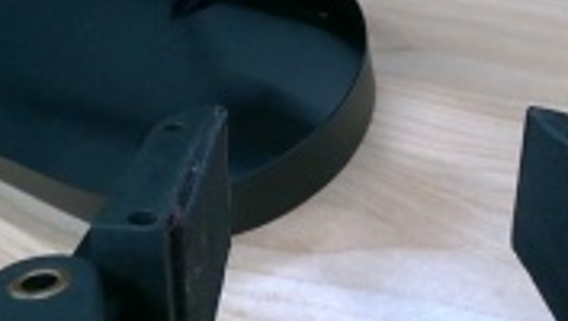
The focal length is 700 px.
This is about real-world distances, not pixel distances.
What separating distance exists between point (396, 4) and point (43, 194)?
0.189 metres

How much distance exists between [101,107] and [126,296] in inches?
10.87

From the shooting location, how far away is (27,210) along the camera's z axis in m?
0.306

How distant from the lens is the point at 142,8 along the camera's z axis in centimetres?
38.8

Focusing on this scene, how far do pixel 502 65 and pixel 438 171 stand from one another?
66mm

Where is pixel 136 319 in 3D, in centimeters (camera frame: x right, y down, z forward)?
(-1.5, 1.7, 7.5)

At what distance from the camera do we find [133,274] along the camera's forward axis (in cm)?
7.3

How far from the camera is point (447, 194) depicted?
0.263 meters

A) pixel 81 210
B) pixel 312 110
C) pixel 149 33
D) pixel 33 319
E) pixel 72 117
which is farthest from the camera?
pixel 149 33

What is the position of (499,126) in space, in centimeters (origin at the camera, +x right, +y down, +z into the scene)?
(8.8, -1.4, 27.9)

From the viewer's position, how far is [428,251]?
24.8 centimetres

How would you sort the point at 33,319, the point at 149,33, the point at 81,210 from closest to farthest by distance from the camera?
the point at 33,319 < the point at 81,210 < the point at 149,33

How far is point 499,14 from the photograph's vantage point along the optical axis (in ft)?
1.068

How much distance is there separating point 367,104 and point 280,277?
8.0 centimetres

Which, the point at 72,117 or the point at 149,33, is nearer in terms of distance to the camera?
the point at 72,117

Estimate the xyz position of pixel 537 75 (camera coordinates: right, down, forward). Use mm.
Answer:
(109, -37, 294)

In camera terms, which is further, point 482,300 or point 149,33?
point 149,33

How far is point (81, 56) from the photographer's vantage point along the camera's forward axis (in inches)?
14.56

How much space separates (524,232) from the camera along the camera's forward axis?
0.102 metres

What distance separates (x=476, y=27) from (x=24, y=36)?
246 mm

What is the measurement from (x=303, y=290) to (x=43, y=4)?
0.259m

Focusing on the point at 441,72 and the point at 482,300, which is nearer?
the point at 482,300

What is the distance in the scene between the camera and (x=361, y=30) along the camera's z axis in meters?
0.297
